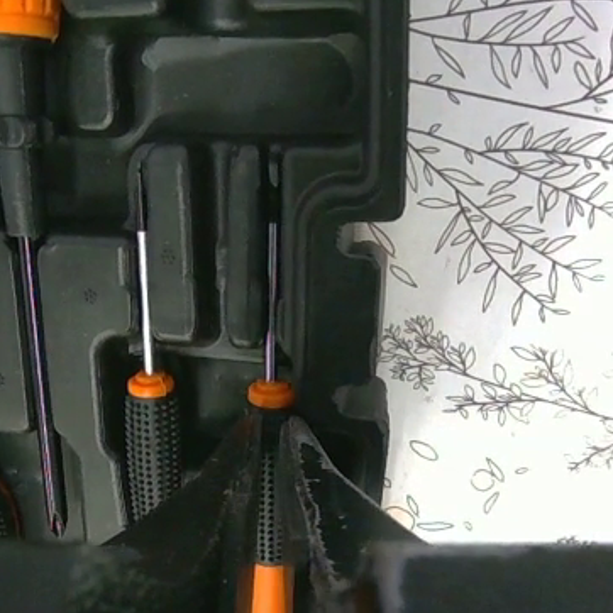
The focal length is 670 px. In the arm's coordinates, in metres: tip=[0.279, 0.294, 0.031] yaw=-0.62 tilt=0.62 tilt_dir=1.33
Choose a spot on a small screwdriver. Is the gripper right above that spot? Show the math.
Small screwdriver: pixel (268, 586)
Going straight down, the gripper lands at: (270, 432)
Offset right in the picture ≈ -0.001 m
Offset up in the picture ≈ -0.043 m
Picture right, in the arm's axes = (cos(yaw), sin(yaw)) = (cos(-0.62), sin(-0.62)) = (0.814, -0.581)
Picture up, in the arm's axes = (-sin(yaw), cos(yaw)) = (0.581, 0.814)
Move = offset right × picture right + offset up × picture up = -0.001 × (0.814, -0.581) + (-0.043) × (0.581, 0.814) = (-0.026, -0.034) m
New position = tip + move = (0.279, 0.294) + (-0.026, -0.034) = (0.253, 0.260) m
Length of the move = √((-0.026)² + (-0.034)²) = 0.043 m
Lined up (within 0.02 m)? 0.043 ≥ 0.02, so no
